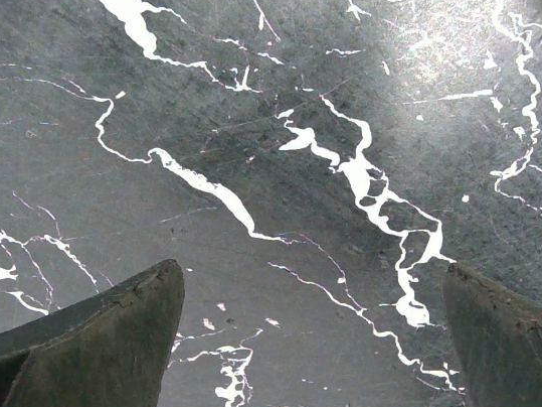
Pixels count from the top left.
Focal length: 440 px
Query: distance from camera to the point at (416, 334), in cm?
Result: It's 19.6 centimetres away.
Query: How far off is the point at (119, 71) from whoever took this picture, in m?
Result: It's roughly 0.151 metres from the lens.
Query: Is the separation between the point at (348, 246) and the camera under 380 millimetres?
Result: yes
